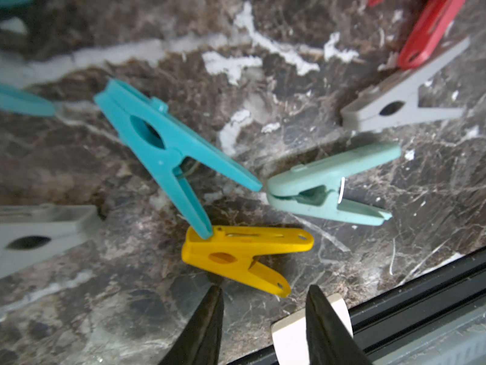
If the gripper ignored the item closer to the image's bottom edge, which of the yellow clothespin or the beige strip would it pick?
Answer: the yellow clothespin
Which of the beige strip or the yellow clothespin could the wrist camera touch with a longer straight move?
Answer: the beige strip
